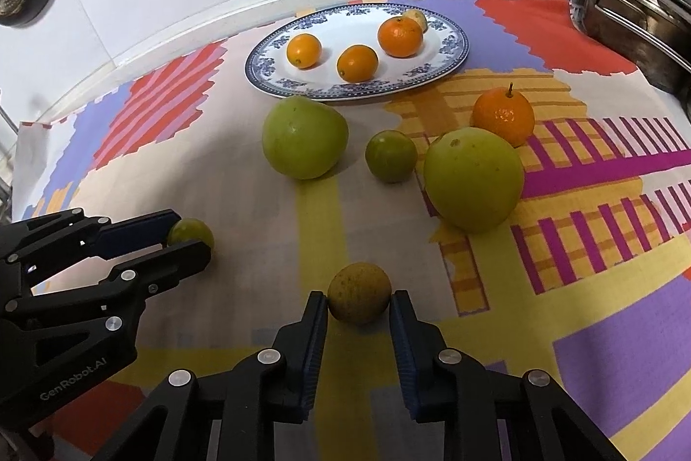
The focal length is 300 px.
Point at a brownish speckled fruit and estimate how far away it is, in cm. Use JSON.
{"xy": [360, 289], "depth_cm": 11.7}
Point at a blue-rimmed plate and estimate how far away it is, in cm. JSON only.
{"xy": [338, 27], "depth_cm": 30.0}
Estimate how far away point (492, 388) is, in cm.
6.7
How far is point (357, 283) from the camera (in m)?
0.118
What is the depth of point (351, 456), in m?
0.099
